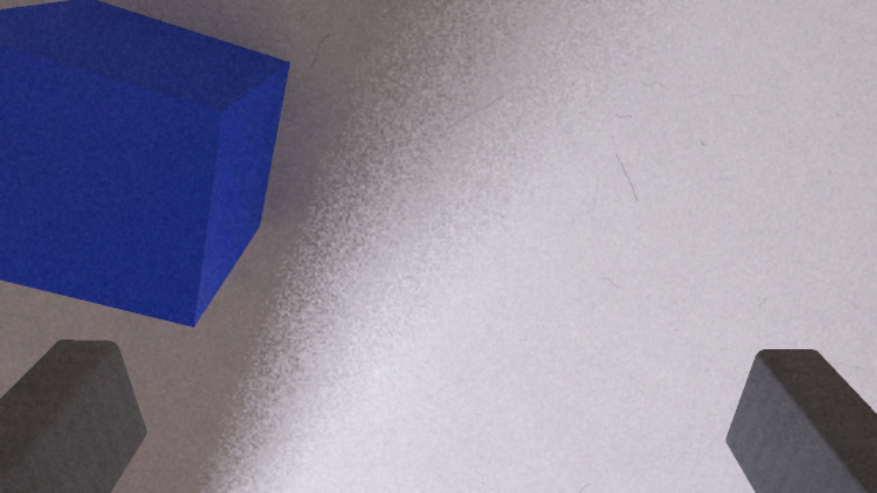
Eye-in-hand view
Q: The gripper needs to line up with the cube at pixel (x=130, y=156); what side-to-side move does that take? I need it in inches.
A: Left: 2.1 in.
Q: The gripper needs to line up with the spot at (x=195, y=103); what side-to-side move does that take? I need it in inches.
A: Left: 1.6 in.
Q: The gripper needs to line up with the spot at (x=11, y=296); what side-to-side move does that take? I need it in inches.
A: Left: 5.0 in.
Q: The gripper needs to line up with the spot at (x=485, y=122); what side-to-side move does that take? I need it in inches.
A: Right: 0.5 in.
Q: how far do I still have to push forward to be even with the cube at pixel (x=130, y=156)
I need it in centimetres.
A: 3.3 cm.
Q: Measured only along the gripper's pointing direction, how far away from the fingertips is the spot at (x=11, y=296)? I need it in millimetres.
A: 80 mm.
